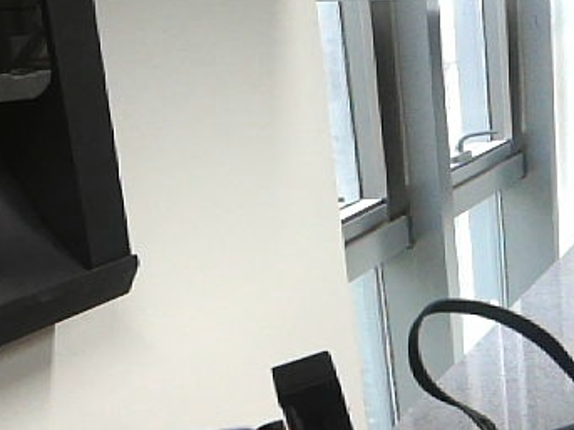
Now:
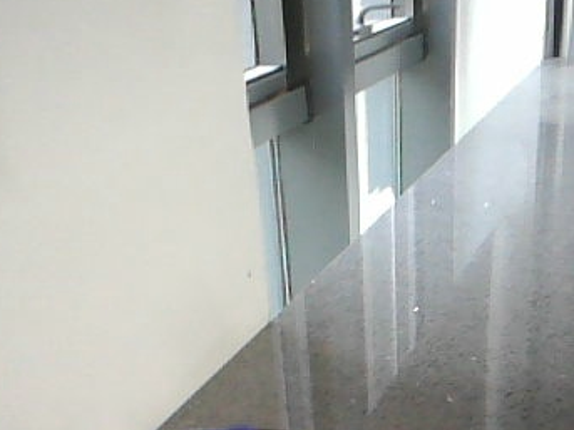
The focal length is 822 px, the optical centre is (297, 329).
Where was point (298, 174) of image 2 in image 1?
[403, 296]
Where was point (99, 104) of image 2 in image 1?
[221, 279]
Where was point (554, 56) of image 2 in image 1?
out of view
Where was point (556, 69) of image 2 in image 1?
out of view
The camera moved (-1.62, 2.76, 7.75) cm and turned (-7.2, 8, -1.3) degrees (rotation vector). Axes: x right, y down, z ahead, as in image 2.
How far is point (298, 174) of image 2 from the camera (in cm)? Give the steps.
In image 1: (403, 296)
Lens distortion: small
With the camera's turn undone = (403, 296) rotated by (7.2, -8, 1.3) degrees = (290, 193)
Disparity in y = 193 − 174 = 19 px
Pixels from centre = 193 − 329 = -136 px
Depth = (focal length × move down − pixels from centre × move ahead) ÷ disparity = (822 × 2.76 − (-136) × 7.75) ÷ 19 = (2268.72 − (-1054)) ÷ 19 = 3322.72 ÷ 19 = 174.9 cm
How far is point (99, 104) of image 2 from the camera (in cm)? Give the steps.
In image 1: (221, 279)
Lens distortion: small
With the camera's turn undone = (221, 279) rotated by (7.2, -8, 1.3) degrees = (103, 168)
Disparity in y = 168 − 104 = 64 px
Pixels from centre = 168 − 329 = -161 px
Depth = (focal length × move down − pixels from centre × move ahead) ÷ disparity = (822 × 2.76 − (-161) × 7.75) ÷ 64 = (2268.72 − (-1247.75)) ÷ 64 = 3516.47 ÷ 64 = 54.9 cm
